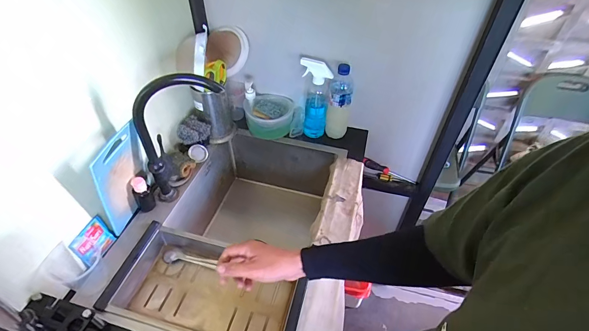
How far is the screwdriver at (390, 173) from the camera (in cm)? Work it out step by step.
Opposite edges: (363, 158), (415, 184)
Physical span across the line of sight ≈ 20.6 cm
Apparent span = √((415 − 363)² + (184 − 158)²) = 58 px
Focal length ≈ 320 px
Depth = focal length × physical span ÷ apparent span = 320 × 20.6 ÷ 58 = 113.7 cm
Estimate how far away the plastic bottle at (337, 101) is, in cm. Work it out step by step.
Opposite edges: (344, 62), (335, 139)
Physical span across the line of sight ≈ 22.1 cm
Apparent span = √((344 − 335)² + (139 − 62)²) = 78 px
Depth = focal length × physical span ÷ apparent span = 320 × 22.1 ÷ 78 = 90.7 cm
